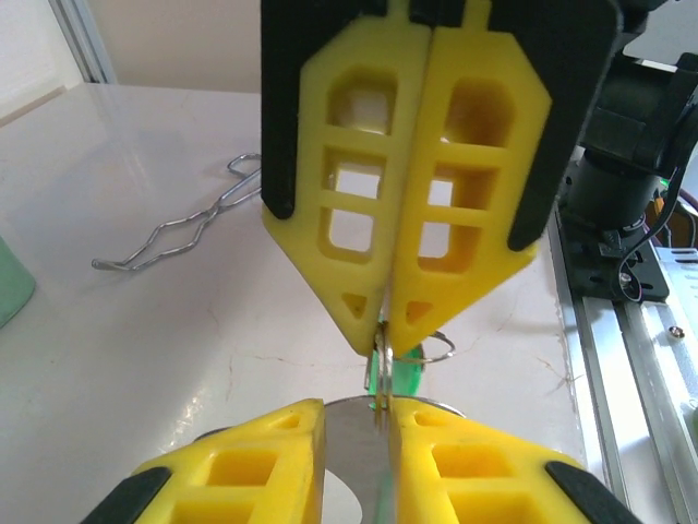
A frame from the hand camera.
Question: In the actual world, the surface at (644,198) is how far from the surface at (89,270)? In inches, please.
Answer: about 18.4 in

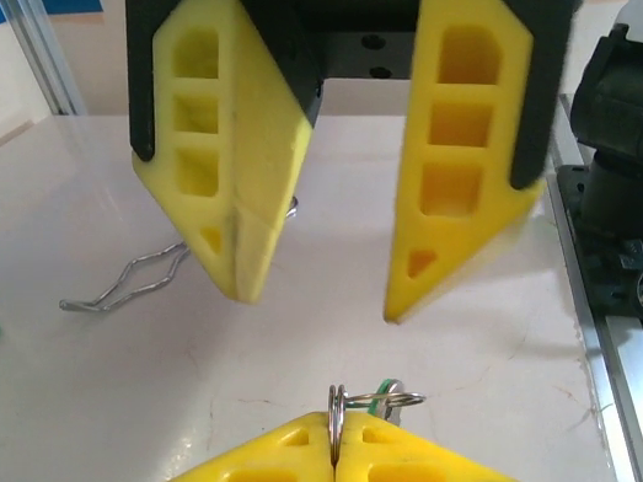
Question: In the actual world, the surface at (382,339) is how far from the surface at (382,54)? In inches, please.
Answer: about 8.9 in

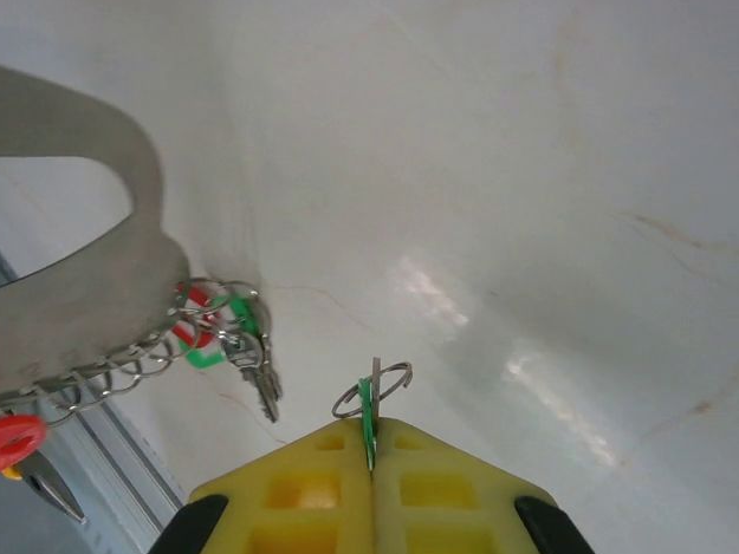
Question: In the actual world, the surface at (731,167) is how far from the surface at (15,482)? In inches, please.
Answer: about 17.8 in

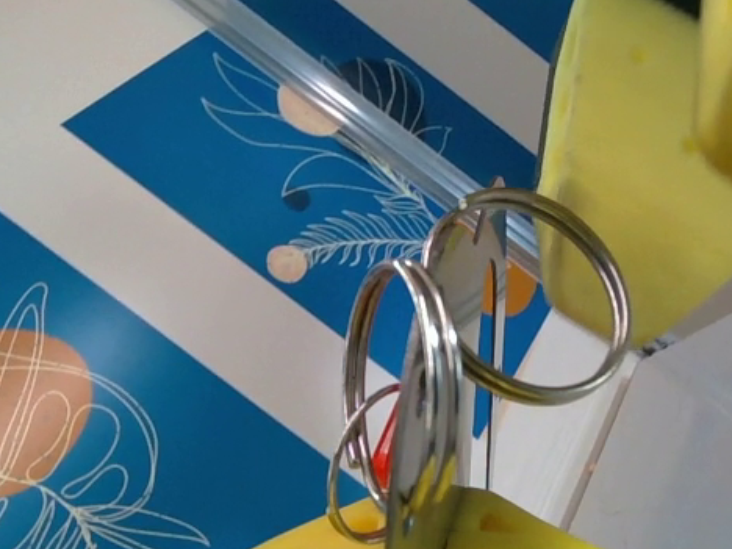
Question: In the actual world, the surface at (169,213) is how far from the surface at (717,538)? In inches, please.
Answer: about 25.1 in

